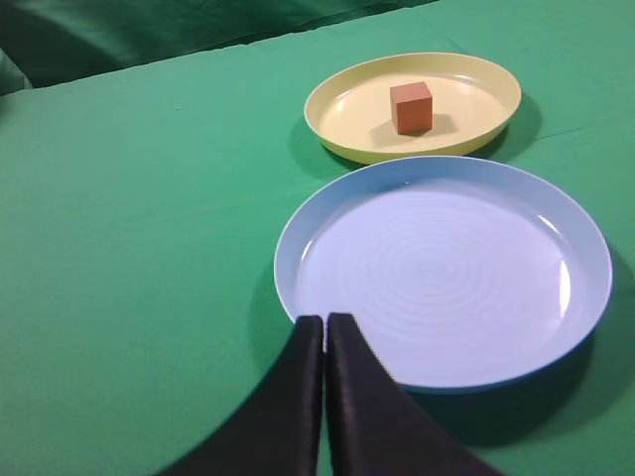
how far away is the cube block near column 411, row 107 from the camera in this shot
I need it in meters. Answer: 0.438 meters
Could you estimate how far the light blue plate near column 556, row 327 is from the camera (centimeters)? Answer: 27.0 centimeters
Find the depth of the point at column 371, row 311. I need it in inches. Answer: 11.7 inches
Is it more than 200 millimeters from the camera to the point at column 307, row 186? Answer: yes
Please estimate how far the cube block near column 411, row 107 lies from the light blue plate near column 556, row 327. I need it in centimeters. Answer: 23.7 centimeters
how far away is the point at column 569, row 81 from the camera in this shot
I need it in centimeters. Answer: 48.4 centimeters
